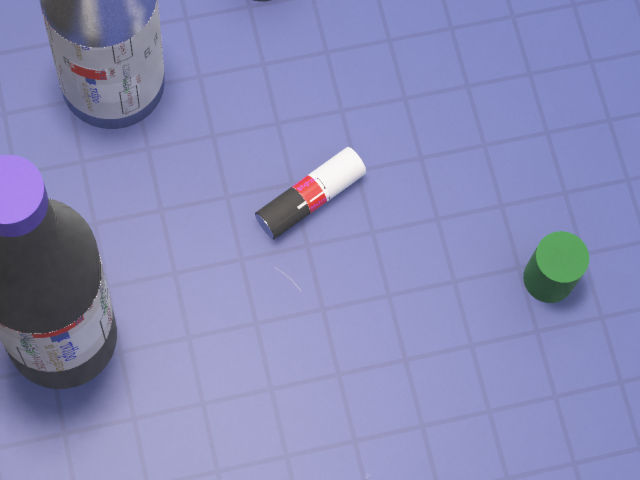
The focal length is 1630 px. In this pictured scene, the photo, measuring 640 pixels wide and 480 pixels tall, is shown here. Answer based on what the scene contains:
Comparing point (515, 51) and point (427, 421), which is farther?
point (515, 51)

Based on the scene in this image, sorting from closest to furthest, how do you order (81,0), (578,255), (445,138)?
1. (81,0)
2. (578,255)
3. (445,138)

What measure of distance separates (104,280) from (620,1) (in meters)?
0.368

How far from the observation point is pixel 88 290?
0.750 m

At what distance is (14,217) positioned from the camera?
2.164 feet

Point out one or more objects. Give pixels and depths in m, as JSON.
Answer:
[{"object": "bottle", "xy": [50, 284], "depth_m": 0.726}]

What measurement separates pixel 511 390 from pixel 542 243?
83 millimetres

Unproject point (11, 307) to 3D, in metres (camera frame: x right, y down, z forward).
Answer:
(-0.139, 0.030, 0.735)

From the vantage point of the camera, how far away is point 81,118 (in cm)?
91.9

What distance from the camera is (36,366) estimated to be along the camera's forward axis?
82.7 centimetres

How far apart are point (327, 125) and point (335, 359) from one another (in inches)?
5.40

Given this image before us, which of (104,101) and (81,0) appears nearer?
(81,0)

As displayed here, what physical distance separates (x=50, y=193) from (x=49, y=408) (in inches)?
4.80

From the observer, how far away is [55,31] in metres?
0.820

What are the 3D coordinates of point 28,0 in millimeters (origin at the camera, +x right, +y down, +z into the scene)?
(-169, -139, 944)

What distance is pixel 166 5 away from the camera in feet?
3.108

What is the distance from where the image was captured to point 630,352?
89.7cm

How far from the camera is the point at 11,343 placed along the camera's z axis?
79.8 centimetres
